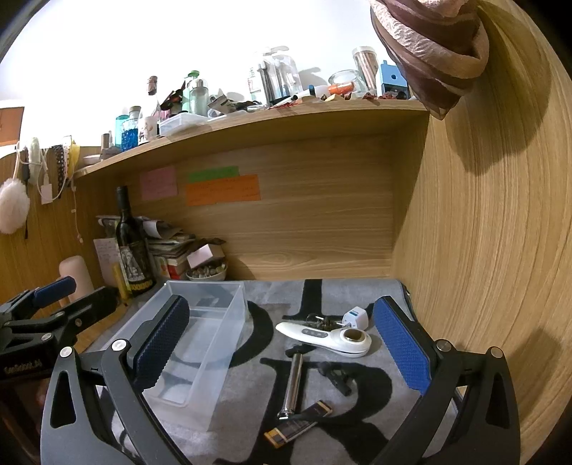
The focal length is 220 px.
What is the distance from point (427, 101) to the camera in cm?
13.2

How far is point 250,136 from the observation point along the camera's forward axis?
0.369 metres

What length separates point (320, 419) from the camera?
0.179m

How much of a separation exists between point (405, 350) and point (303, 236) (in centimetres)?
46.6

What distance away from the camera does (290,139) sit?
448 mm

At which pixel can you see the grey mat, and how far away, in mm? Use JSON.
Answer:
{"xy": [358, 293], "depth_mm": 427}

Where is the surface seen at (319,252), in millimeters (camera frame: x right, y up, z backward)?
(97, -36, -537)

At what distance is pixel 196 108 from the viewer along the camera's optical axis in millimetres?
385

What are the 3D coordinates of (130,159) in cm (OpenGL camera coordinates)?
(-30.0, 15.6, -34.6)

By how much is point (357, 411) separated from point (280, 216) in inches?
17.29

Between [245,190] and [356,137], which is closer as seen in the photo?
[356,137]

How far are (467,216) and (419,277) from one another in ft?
0.583

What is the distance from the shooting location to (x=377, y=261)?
0.512 metres

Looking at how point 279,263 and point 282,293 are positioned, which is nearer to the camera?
point 282,293

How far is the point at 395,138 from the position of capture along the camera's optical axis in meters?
0.391

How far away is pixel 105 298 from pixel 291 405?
0.724 feet

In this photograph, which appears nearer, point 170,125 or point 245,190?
point 170,125

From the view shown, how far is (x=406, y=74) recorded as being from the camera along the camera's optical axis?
12.6 centimetres
